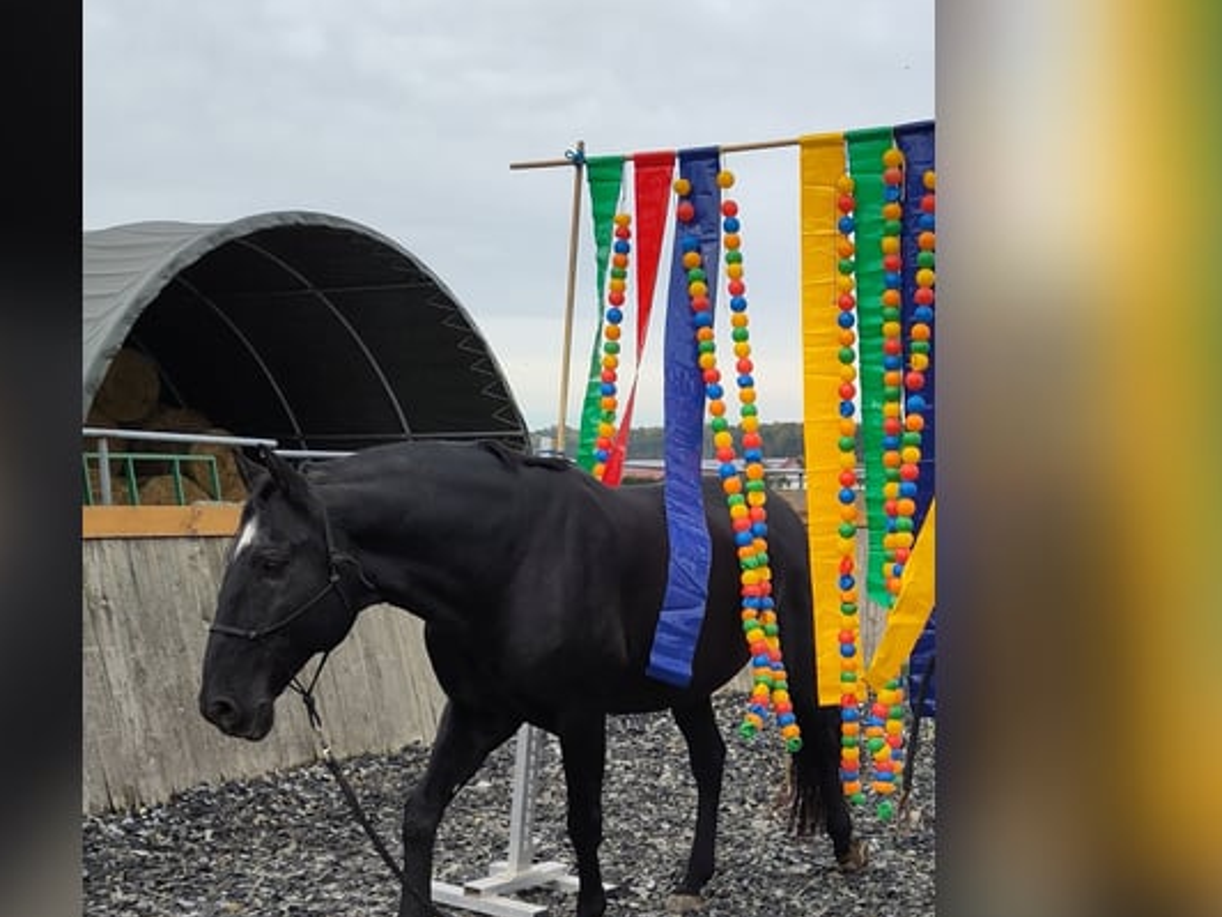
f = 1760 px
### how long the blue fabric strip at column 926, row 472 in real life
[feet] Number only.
5.4

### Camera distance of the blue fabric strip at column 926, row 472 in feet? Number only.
16.3

